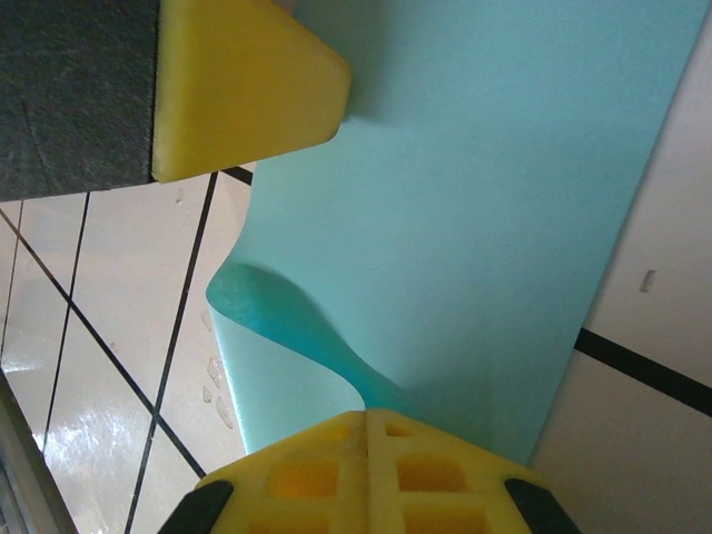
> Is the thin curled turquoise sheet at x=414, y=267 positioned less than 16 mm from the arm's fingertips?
no
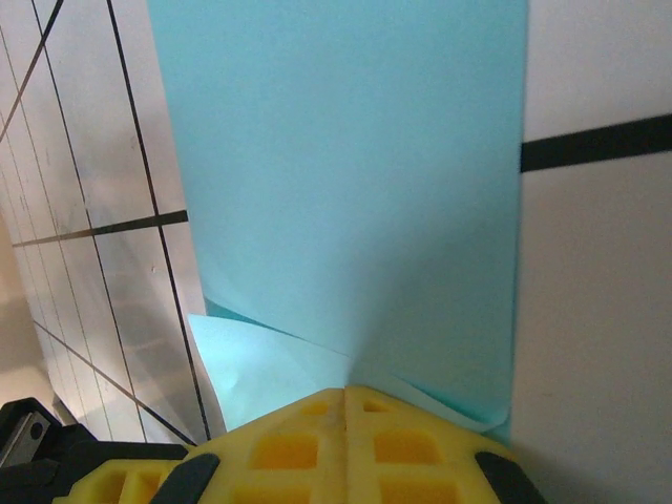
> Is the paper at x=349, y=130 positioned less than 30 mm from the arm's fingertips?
no
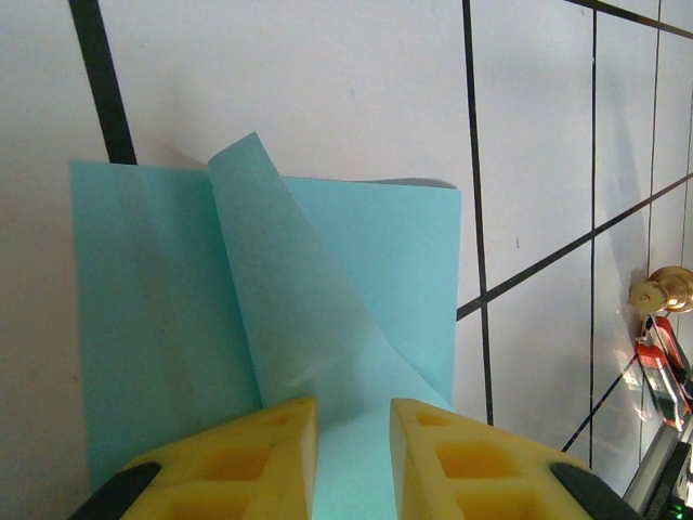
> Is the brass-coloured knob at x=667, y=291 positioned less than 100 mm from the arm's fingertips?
no
